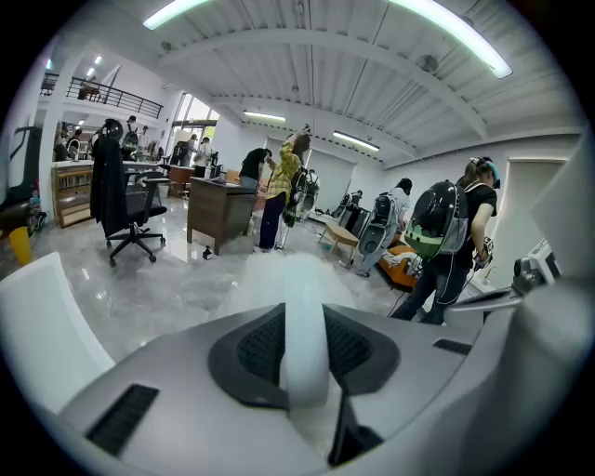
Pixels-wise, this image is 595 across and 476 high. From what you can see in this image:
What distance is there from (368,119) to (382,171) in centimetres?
255.2

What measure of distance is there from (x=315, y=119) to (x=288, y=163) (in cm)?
300.0

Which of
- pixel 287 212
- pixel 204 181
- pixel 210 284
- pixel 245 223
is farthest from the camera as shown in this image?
pixel 245 223

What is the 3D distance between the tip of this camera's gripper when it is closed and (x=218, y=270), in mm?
1358

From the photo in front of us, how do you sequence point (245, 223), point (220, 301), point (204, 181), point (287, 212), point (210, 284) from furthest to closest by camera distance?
point (245, 223), point (287, 212), point (204, 181), point (210, 284), point (220, 301)

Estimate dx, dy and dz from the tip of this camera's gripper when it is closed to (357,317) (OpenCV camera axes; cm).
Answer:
(3.0, -0.1, -3.1)

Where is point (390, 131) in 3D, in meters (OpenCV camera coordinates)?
(2.015, -2.295, 2.302)

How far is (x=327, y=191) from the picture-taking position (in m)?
4.974

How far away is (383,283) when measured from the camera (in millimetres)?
2014

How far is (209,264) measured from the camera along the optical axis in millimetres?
1230

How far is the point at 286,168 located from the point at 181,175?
3168mm

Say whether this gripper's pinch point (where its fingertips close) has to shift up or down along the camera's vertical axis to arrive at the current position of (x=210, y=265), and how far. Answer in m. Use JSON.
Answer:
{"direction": "down", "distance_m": 0.229}

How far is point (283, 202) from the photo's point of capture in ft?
5.050

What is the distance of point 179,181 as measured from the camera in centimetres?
279.9

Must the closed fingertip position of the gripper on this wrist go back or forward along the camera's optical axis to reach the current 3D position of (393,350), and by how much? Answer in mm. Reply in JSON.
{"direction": "back", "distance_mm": 61}

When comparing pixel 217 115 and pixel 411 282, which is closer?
pixel 411 282

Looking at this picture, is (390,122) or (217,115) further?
(217,115)

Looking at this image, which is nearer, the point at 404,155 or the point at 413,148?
the point at 413,148

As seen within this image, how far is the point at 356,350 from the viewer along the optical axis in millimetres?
65

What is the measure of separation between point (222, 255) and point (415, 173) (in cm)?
429.9

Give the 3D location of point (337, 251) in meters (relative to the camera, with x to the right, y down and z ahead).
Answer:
(0.800, 0.307, 2.778)

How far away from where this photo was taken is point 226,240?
151.1 centimetres

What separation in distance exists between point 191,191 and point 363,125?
3424 mm

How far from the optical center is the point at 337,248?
114.99 inches

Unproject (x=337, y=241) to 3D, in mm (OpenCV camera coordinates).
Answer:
(647, 78, 2199)

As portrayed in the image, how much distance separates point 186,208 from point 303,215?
3127 millimetres

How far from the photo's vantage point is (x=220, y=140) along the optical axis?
4450 mm
